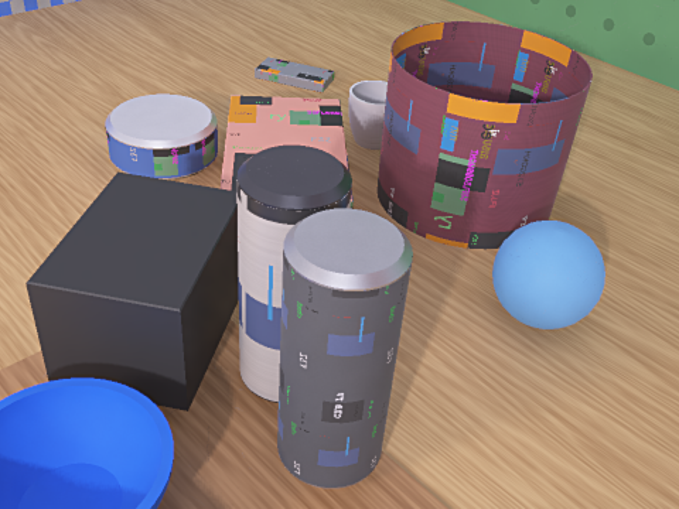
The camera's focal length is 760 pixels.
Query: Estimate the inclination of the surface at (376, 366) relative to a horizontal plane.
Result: Roughly 90°.
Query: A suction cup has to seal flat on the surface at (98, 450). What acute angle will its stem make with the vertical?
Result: Roughly 43°.
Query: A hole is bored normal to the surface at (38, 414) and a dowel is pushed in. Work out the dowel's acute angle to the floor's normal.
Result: Roughly 66°.
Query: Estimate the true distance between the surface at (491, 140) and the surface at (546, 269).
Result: Roughly 98mm.
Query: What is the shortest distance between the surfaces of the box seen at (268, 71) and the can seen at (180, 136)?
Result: Roughly 123mm.
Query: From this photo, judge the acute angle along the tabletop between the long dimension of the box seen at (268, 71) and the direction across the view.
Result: Roughly 19°.
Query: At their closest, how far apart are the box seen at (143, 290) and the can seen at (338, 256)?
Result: Roughly 51mm.
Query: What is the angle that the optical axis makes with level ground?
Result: Roughly 37°.
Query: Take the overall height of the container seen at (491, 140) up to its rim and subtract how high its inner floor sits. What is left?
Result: Roughly 110mm.
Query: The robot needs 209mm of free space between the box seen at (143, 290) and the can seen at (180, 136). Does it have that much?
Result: No.
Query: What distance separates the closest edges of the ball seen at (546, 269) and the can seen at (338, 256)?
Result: Roughly 115mm.
